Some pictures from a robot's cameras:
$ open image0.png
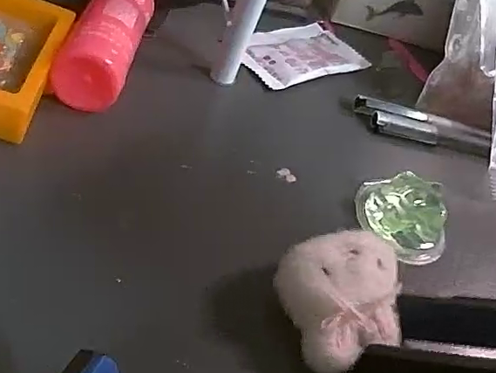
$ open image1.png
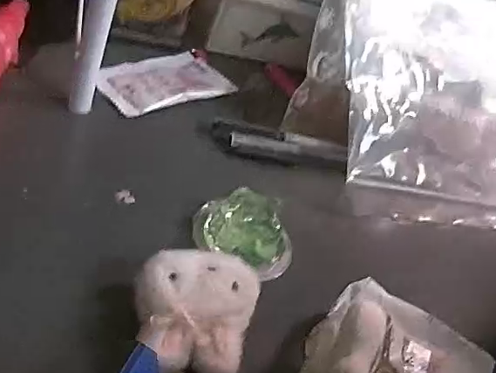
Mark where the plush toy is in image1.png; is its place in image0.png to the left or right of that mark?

right

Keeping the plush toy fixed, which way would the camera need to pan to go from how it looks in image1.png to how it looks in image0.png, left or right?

left

